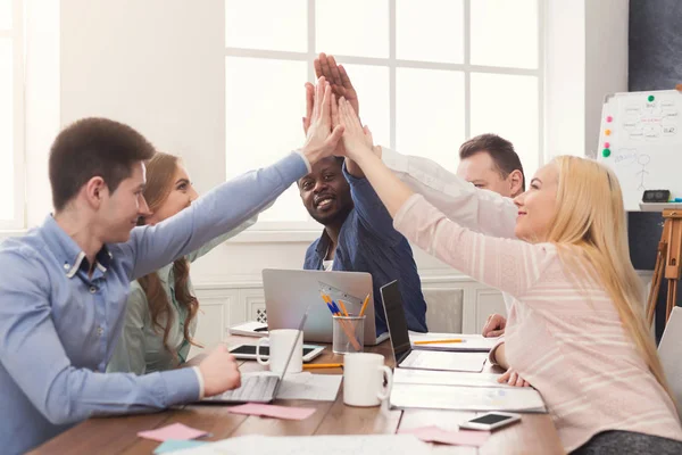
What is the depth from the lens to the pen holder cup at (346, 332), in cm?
203.5
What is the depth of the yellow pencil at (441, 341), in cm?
225.0
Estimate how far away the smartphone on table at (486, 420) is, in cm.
133.2
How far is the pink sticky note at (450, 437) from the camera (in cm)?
125.1
